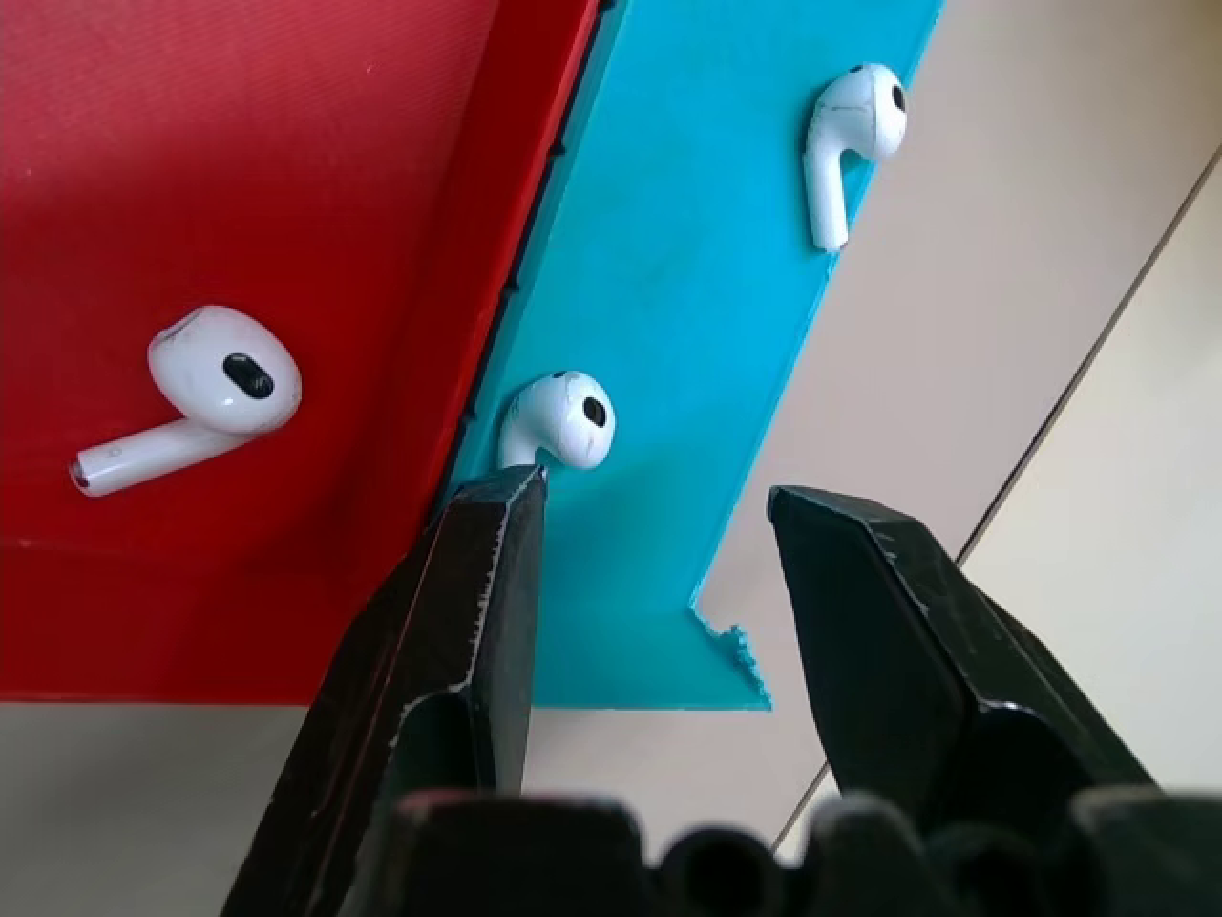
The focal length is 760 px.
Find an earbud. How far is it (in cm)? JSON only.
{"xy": [556, 417], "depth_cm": 11.1}
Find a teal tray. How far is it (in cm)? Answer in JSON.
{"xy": [707, 285], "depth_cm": 13.0}
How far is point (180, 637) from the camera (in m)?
0.097
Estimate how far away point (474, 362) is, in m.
0.098
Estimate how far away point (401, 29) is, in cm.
9.8
